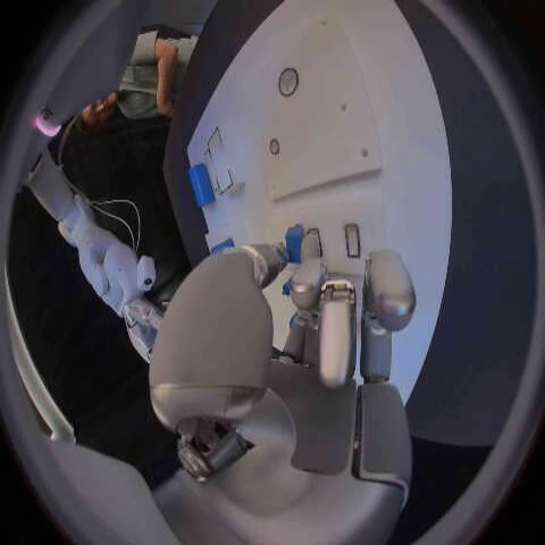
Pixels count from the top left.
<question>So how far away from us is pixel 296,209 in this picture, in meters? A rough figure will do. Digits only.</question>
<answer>0.15</answer>
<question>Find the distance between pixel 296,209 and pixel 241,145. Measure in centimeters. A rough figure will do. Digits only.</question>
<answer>9</answer>
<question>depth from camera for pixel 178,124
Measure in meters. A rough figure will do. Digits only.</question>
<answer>0.27</answer>
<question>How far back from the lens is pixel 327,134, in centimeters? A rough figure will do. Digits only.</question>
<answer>10</answer>
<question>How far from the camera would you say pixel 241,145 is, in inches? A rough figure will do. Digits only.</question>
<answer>6</answer>
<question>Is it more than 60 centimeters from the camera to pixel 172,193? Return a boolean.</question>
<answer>false</answer>
